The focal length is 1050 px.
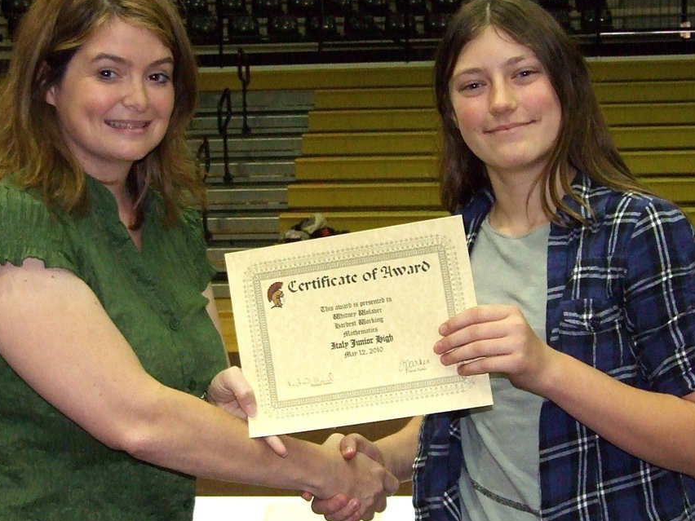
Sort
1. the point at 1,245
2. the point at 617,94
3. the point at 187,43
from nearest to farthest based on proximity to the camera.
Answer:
1. the point at 1,245
2. the point at 187,43
3. the point at 617,94

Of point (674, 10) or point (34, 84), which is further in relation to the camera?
point (674, 10)

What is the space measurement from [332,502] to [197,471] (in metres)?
0.38

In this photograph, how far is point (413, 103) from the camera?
37.2 ft

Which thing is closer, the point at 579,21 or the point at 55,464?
the point at 55,464

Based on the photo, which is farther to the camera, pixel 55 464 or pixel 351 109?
pixel 351 109

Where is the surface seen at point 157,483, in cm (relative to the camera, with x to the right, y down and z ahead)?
(-28, 32, 151)

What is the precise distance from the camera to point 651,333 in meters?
1.36

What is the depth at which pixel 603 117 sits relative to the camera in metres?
1.55

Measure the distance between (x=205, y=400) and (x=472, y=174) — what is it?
0.55 m

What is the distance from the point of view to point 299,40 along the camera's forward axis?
12.3 m

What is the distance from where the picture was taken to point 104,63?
5.02 feet

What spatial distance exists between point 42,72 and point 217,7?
34.9 ft

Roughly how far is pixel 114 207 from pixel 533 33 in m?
0.66

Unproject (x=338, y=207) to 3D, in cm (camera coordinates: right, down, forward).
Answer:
(-9, -53, 1045)

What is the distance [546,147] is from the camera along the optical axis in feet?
4.87

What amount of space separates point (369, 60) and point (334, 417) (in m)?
10.9

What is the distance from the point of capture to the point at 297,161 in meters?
11.0

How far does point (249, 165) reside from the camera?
11.1m

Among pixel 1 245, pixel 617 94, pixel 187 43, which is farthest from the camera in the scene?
pixel 617 94

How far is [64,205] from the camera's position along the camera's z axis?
1.46 meters

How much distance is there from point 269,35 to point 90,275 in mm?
11127

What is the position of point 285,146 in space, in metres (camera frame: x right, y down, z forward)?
(-0.66, -1.23, 11.27)
